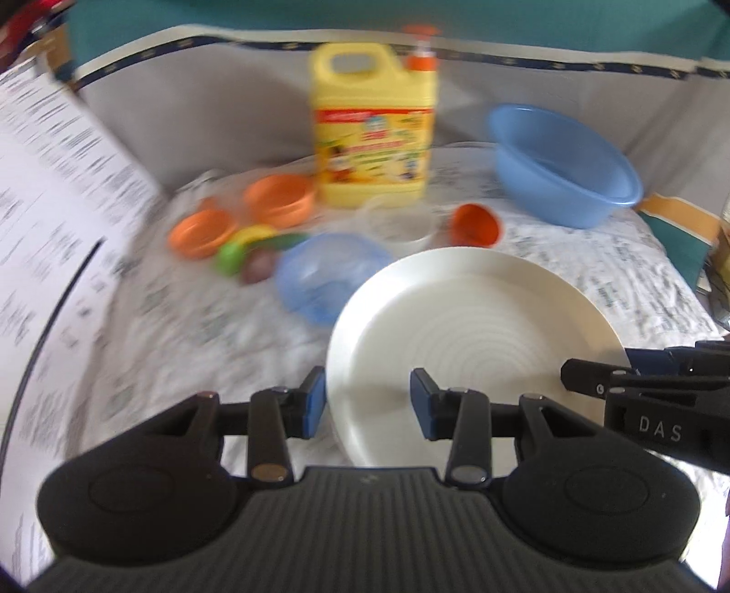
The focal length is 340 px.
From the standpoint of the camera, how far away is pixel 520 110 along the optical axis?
1.602 ft

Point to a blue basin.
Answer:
[566, 164]

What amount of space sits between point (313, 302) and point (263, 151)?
34.5 centimetres

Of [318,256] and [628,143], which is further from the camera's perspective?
[628,143]

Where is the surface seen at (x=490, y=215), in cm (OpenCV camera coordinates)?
(15.4, -9.6, 39.9)

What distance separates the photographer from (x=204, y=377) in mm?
291

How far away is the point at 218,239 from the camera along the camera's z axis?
38.6 centimetres

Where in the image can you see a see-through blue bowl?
(329, 273)

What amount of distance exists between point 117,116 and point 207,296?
1.503 feet

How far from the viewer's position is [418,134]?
1.273 feet

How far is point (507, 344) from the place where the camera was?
18.0 centimetres

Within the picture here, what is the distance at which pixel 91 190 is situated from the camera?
395 mm

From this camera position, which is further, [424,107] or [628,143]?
[628,143]

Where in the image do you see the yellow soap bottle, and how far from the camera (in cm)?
(374,123), 37.1 cm

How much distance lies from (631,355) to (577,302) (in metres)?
0.051

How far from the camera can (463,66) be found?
0.462 m

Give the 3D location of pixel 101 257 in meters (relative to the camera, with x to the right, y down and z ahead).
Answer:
(-0.389, -0.051, 0.382)

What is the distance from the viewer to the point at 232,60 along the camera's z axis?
0.418 metres

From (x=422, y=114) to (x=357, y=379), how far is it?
33.9cm

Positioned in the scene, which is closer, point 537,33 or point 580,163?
point 537,33

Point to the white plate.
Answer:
[470, 351]
